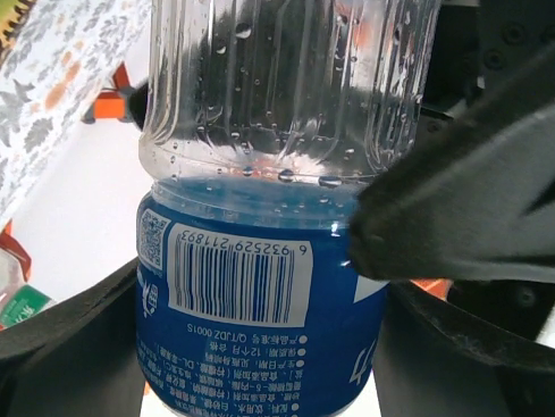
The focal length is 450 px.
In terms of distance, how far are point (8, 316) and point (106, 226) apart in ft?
1.18

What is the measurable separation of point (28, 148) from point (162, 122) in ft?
1.98

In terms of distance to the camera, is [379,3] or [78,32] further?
[78,32]

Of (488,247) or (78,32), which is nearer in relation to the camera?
(488,247)

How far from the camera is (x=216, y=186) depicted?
0.09 metres

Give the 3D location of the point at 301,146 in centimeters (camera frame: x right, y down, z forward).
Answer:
(0.5, -1.2, 8.6)

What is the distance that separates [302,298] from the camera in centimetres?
8.4

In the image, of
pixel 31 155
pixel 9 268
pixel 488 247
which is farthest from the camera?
pixel 31 155

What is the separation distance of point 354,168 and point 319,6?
0.102ft

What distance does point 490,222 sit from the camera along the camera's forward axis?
0.08m

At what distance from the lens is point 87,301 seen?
0.10m

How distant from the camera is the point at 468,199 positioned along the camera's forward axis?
75 millimetres

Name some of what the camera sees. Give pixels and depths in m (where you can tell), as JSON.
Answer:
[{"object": "clear bottle", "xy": [286, 58]}, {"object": "barcode", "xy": [230, 274], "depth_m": 0.082}]

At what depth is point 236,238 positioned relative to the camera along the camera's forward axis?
81 millimetres

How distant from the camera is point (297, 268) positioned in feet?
0.27

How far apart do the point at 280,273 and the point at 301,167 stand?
0.069ft

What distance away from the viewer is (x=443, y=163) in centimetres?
7.4

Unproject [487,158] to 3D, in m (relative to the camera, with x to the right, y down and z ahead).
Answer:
(0.034, -0.008, 0.073)
